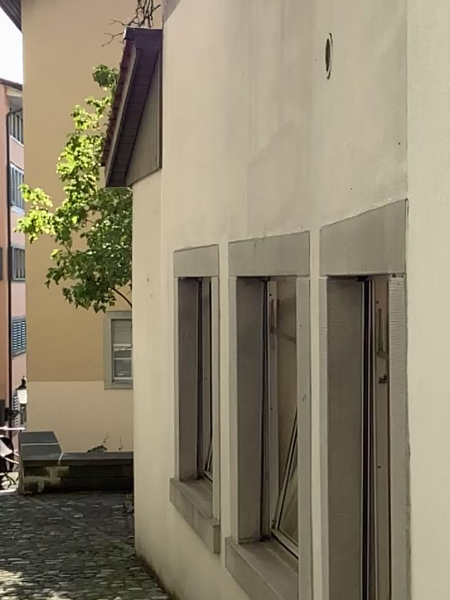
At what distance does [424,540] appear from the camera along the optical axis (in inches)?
78.4

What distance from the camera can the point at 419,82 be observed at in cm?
197

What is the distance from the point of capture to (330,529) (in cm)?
331

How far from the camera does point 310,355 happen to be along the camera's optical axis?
334 centimetres

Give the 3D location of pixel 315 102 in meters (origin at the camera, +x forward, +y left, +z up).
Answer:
(3.32, -0.28, 0.62)

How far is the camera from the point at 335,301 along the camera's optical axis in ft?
10.8

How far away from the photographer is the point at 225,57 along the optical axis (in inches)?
186

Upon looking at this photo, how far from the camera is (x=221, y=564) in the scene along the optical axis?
4.82 metres

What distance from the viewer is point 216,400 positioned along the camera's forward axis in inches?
194

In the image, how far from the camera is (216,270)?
491 centimetres
